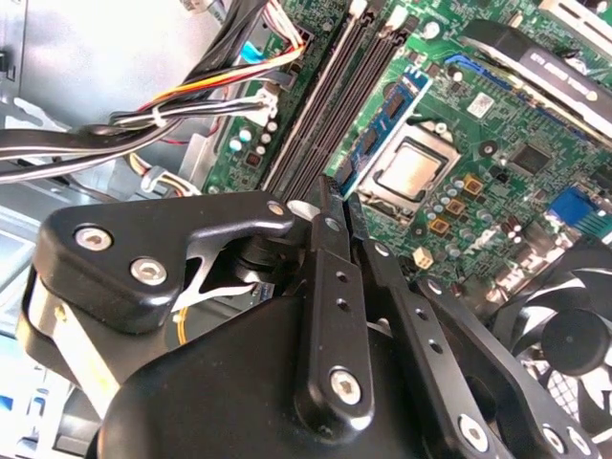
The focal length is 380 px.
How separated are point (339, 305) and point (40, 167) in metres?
0.167

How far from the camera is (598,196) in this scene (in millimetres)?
243

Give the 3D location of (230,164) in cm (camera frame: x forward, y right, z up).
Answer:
(26.4, -5.1, 4.3)

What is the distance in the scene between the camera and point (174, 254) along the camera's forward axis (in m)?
0.081

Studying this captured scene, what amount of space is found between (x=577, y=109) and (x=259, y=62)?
14.6cm

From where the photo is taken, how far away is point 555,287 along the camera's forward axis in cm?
23.6

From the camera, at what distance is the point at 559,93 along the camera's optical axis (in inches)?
6.28

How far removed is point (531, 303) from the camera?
24.4 centimetres

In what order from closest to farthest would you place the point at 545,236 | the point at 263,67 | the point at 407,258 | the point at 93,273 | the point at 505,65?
the point at 93,273
the point at 505,65
the point at 263,67
the point at 545,236
the point at 407,258

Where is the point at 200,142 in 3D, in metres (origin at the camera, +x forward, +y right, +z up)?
(0.261, -0.072, 0.058)

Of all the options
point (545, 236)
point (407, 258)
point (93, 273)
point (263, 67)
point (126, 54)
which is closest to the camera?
point (93, 273)

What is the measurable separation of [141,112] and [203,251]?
12.5 cm

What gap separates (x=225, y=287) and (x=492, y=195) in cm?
22.5

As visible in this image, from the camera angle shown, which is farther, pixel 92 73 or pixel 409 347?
pixel 92 73

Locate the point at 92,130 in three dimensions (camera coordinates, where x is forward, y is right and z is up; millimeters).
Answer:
(184, -104, 47)

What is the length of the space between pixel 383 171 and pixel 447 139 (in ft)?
0.146

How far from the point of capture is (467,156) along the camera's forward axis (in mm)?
252

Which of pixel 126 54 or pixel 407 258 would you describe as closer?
pixel 126 54

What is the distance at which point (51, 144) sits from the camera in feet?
0.540

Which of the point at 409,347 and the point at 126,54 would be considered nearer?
the point at 409,347

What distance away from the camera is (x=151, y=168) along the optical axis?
24.7 cm

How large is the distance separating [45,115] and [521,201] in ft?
1.005

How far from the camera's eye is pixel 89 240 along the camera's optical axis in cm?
7.3
